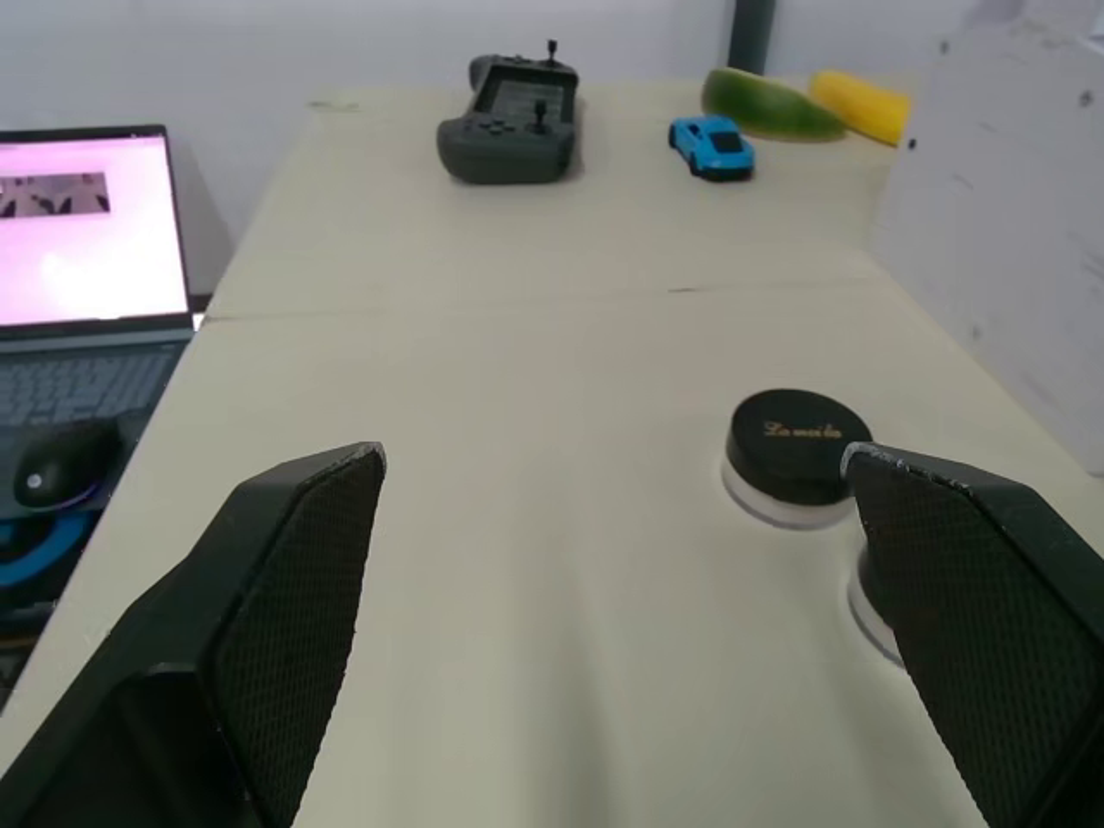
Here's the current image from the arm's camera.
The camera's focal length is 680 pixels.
Quick check: width of the small blue toy car?
a: 1.6 inches b: 2.2 inches c: 3.1 inches
Answer: b: 2.2 inches
For this photo, is the small blue toy car or the compact located at (x=787, y=440) closer to the camera?
a: the small blue toy car b: the compact
Answer: b: the compact
